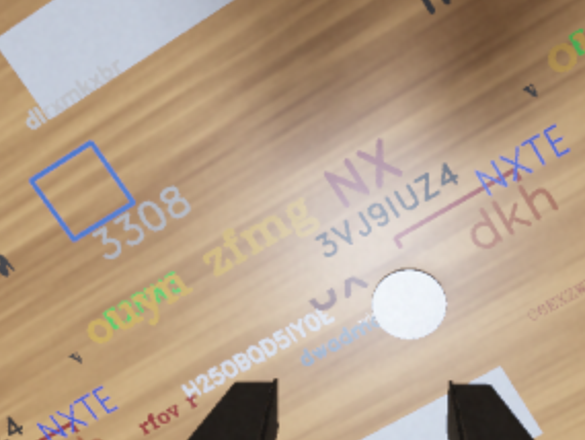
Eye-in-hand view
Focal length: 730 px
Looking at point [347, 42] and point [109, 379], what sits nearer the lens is point [347, 42].
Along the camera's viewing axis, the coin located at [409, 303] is 10 in out.
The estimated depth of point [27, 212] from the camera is 10 in.
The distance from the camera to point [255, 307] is 10 in.
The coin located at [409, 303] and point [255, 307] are 2 in apart.
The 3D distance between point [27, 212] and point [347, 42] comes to 5 in.
